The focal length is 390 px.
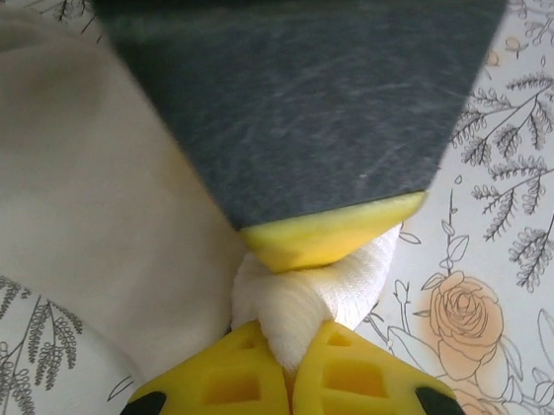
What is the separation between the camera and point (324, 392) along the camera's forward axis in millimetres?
63

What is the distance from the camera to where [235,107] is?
0.154 feet

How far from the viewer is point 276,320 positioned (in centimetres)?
8.0

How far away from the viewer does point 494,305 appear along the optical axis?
0.129 meters

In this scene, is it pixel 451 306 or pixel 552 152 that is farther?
pixel 552 152

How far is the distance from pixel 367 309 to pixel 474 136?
9.4cm

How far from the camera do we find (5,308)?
11.3 centimetres

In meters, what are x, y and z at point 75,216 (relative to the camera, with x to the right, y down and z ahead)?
(-0.065, 0.003, 0.124)

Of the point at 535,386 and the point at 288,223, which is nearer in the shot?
the point at 288,223

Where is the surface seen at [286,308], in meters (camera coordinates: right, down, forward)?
(0.002, 0.022, 0.082)

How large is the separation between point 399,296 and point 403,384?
6.6 cm

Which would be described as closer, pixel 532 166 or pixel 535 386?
pixel 535 386

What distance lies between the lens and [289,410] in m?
0.063

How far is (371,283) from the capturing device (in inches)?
3.97

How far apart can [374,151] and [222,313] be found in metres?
0.071

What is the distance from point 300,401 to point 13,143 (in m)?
0.123

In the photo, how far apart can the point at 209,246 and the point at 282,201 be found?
0.066 metres

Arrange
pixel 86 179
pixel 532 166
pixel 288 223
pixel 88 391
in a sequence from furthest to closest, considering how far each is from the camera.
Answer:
pixel 532 166
pixel 86 179
pixel 88 391
pixel 288 223

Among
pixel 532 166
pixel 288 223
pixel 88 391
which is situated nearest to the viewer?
pixel 288 223

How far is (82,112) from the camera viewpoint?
13.2cm

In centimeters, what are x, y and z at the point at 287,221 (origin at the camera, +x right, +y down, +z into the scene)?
(0.2, 0.2, 6.4)

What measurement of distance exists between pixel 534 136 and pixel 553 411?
104 millimetres

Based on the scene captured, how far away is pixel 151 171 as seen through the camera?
13.2cm
